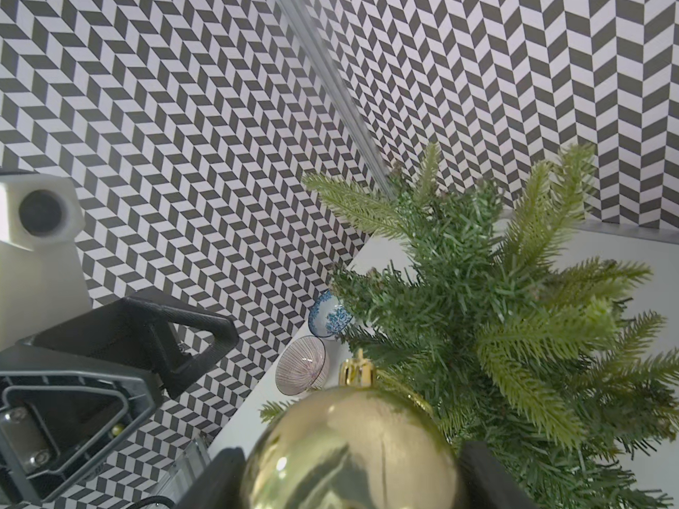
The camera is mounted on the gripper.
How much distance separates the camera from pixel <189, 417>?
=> 72.5 cm
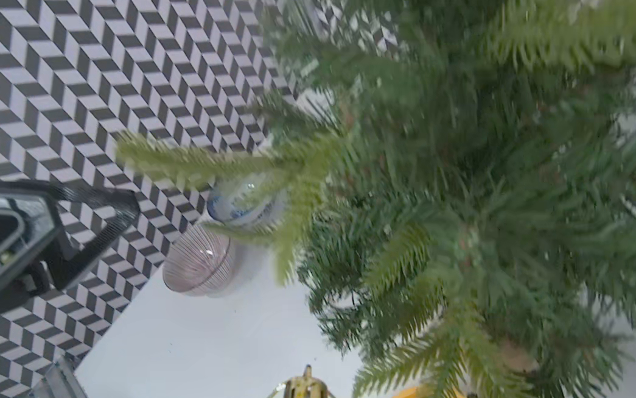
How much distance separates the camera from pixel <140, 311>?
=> 57.1 cm
